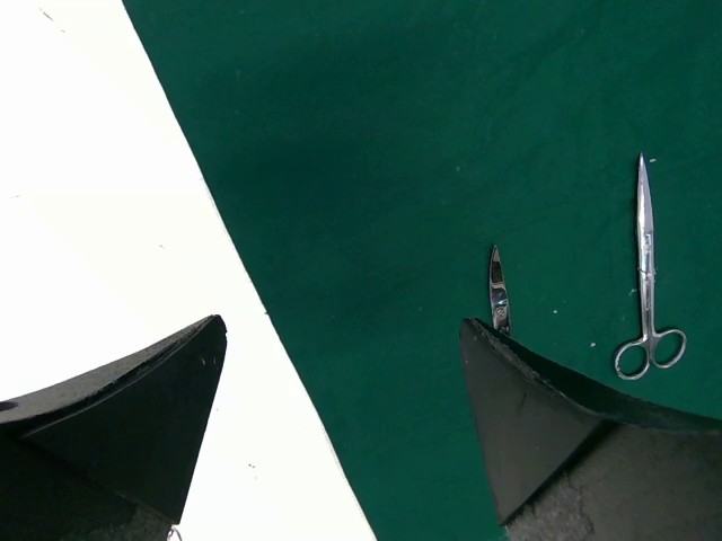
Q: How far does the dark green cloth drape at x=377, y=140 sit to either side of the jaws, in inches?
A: 0.5 inches to the right
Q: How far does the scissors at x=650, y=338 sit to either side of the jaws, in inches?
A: 8.2 inches to the right
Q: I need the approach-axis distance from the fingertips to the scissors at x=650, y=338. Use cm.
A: 8.2 centimetres
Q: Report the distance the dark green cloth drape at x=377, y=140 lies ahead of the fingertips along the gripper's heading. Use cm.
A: 12.6 centimetres
